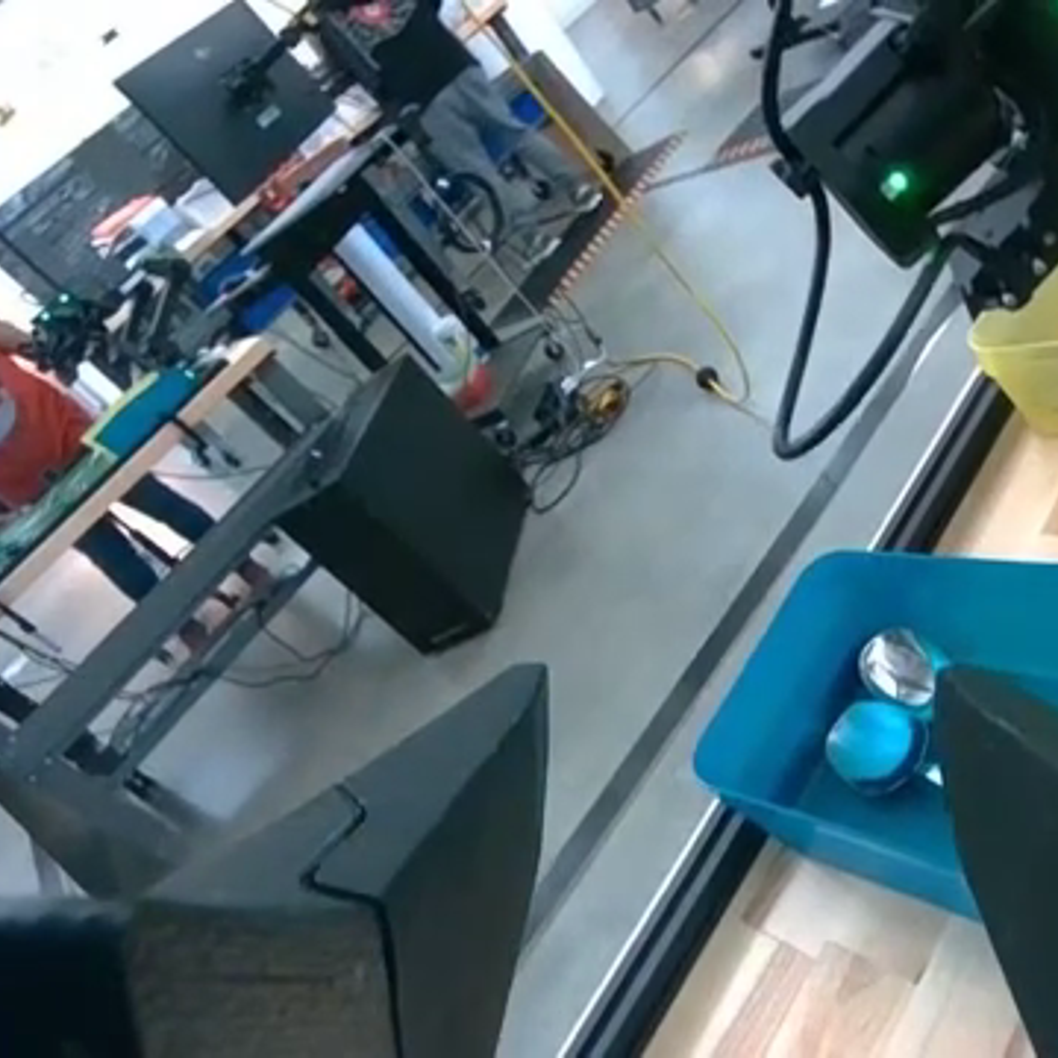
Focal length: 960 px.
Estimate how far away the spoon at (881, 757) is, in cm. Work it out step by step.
True span ≈ 4.2 cm
Opposite edges: (869, 699), (888, 791)
Apparent span = √((888 - 869)² + (791 - 699)²) = 94 px
Distance from the camera = focal length × true span / apparent span = 960 × 4.2 / 94 = 42.9 cm
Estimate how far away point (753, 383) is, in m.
2.577
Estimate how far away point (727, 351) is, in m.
2.796
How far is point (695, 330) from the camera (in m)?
3.037
